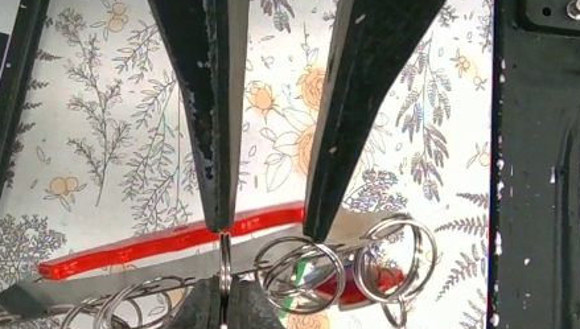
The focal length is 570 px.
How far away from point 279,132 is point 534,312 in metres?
0.198

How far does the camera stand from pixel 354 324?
1.131ft

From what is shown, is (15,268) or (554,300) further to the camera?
(554,300)

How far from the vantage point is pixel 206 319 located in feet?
0.351

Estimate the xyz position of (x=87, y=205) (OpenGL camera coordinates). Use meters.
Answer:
(-0.120, -0.024, -0.327)

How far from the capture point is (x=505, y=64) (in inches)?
15.51

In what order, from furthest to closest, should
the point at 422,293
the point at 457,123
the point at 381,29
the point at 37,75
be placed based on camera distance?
the point at 457,123
the point at 422,293
the point at 37,75
the point at 381,29

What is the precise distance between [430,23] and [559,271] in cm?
32.8

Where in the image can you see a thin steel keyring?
(225,259)

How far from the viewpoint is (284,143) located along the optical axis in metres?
0.357

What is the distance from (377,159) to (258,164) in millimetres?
76

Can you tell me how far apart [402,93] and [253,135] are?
0.332 ft

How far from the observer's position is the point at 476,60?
39.2 centimetres

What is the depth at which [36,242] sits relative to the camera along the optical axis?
31.7 cm

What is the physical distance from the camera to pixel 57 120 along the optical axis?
332 mm

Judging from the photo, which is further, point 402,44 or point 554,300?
point 554,300

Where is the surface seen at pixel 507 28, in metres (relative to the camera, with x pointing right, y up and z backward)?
(0.143, 0.089, -0.399)

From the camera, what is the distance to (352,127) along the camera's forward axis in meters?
0.110
